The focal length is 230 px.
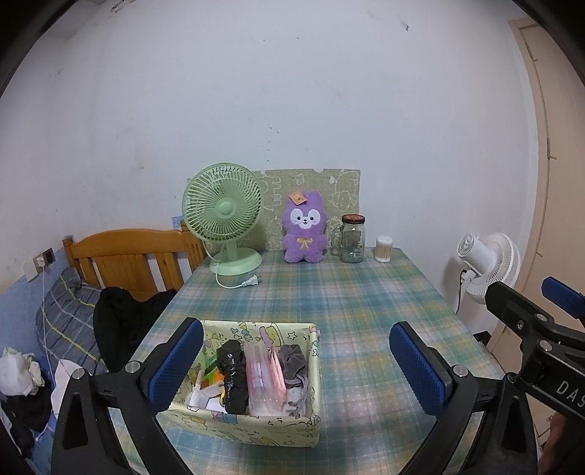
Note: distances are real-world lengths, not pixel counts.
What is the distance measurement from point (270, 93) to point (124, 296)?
94.3 cm

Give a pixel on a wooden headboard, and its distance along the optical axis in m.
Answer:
[128, 258], 0.803 m

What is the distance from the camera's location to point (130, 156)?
0.652 m

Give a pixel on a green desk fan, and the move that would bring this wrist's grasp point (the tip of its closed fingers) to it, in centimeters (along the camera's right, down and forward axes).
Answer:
(223, 216), offset (-17.9, -13.4, 40.9)

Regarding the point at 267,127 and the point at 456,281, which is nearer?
the point at 267,127

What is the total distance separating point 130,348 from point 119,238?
471 mm

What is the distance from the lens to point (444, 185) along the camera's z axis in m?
0.700

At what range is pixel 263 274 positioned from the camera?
0.650 meters

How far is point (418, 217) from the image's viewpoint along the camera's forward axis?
756 millimetres

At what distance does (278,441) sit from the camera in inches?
7.96

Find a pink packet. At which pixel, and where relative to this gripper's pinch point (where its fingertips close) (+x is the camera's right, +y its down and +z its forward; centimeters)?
[277, 380], offset (-2.2, 12.4, 12.3)

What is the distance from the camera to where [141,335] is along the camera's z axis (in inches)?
27.06

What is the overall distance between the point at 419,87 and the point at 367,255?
675 mm

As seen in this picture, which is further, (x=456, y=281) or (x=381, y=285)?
(x=456, y=281)

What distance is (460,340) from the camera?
1.142 feet

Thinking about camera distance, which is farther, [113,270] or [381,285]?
[113,270]

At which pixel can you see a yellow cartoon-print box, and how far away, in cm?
[263,426], 17.7 cm

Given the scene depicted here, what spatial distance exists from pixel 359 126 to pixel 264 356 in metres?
0.711

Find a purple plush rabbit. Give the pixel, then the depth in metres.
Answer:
[302,228], 0.680 metres

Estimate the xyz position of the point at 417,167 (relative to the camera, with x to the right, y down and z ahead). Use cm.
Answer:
(44.1, -31.7, 68.1)

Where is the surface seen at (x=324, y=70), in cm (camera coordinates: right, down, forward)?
(9.6, -61.1, 55.0)

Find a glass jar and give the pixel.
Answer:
(353,239)

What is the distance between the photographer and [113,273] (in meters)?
0.840
